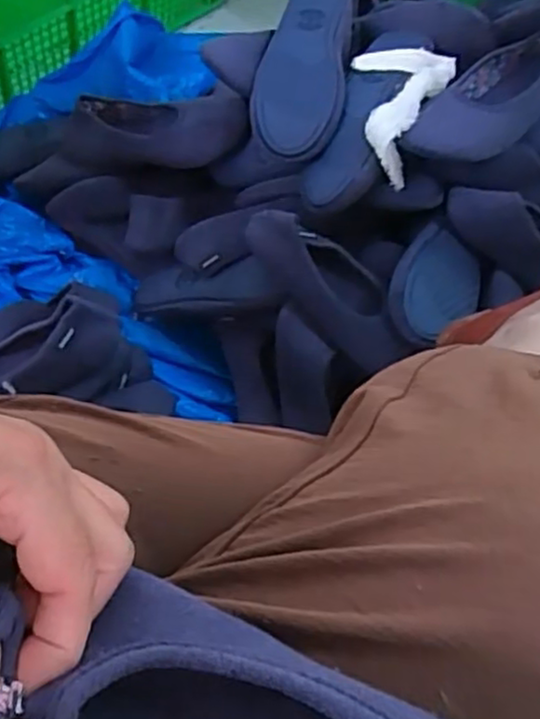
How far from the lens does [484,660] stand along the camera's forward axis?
0.233 m

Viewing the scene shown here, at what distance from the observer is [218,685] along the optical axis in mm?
235

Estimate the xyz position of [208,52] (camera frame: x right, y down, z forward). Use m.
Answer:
(-0.079, -0.366, 0.806)

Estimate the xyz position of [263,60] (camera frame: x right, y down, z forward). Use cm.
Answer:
(-1.4, -34.6, 79.1)

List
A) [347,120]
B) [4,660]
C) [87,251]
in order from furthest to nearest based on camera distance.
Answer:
[87,251], [347,120], [4,660]

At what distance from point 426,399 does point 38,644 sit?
0.212 m

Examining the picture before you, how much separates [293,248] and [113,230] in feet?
1.066

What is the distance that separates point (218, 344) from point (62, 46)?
24.17 inches

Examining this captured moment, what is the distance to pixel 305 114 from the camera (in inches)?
31.04

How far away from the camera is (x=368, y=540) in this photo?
0.868 feet

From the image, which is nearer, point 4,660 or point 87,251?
point 4,660

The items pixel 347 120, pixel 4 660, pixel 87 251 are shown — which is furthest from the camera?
pixel 87 251

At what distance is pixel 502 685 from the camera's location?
230 mm

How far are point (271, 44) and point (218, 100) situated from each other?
0.117 metres

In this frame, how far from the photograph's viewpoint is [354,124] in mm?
776

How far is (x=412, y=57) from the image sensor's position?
2.575ft

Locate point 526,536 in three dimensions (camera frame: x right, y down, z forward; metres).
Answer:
(0.084, 0.059, 0.248)

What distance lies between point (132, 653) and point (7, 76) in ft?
3.518

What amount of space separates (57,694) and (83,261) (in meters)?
0.825

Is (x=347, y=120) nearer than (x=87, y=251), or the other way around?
(x=347, y=120)

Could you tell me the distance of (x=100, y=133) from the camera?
0.899 m

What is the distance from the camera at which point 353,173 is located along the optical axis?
0.778 metres
